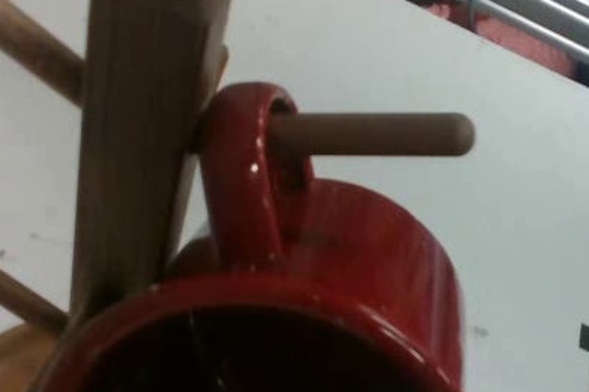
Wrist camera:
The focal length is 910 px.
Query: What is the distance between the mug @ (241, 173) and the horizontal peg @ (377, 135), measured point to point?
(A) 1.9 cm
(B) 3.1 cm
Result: B
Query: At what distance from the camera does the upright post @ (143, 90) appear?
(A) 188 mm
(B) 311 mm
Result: A
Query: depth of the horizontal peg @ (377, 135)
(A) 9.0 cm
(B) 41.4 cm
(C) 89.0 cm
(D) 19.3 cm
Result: D
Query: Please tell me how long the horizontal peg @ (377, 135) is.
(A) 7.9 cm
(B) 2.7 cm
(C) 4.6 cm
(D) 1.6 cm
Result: C
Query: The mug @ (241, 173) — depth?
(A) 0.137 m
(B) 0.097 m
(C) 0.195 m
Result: C
